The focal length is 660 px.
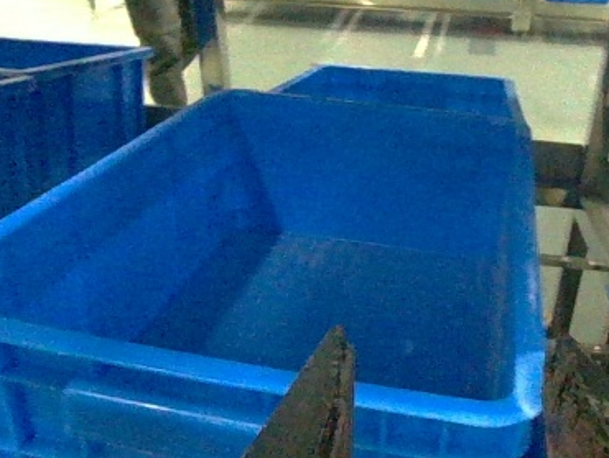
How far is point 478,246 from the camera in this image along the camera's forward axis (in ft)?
2.301

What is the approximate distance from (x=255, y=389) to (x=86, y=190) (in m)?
0.253

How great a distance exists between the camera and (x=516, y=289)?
0.363 metres

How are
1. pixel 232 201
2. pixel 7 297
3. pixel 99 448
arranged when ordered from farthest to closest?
pixel 232 201
pixel 7 297
pixel 99 448

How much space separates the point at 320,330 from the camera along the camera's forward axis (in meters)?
0.609

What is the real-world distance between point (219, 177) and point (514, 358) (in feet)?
1.526

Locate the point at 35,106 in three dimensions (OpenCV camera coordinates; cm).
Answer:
(-35.3, -16.4, 91.6)

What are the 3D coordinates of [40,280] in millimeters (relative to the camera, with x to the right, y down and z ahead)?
(-167, 33, 447)

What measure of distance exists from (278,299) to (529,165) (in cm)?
27.0

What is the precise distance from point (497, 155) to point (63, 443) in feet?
1.540

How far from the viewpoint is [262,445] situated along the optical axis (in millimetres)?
74

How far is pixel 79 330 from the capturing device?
0.498m

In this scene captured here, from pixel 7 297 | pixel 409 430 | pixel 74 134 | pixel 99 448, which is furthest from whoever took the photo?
pixel 74 134

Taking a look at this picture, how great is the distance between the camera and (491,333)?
0.593 metres

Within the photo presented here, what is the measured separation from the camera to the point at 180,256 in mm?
652

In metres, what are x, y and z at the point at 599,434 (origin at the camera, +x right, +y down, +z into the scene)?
(0.034, 0.024, 0.073)

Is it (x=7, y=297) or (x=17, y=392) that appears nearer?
(x=17, y=392)

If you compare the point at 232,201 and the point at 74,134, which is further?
the point at 74,134

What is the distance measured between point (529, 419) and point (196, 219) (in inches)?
18.31

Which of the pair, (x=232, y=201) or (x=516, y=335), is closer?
(x=516, y=335)

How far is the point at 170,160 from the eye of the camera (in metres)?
0.605

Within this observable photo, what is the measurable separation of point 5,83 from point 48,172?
0.612 feet

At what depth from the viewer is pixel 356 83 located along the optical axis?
1108 mm
